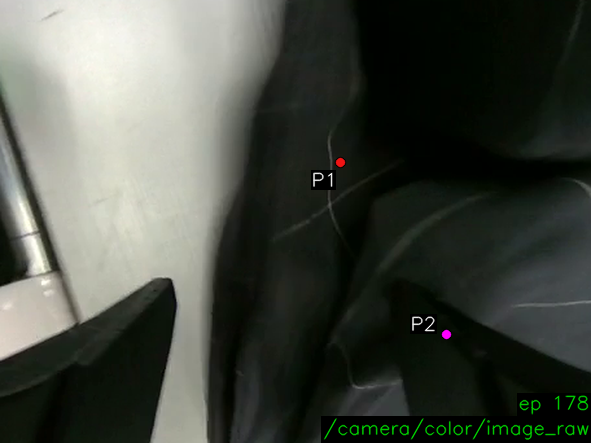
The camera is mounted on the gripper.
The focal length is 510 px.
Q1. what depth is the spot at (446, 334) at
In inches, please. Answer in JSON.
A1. {"value_in": 4.0}

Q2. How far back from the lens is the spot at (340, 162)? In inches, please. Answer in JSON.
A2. {"value_in": 8.9}

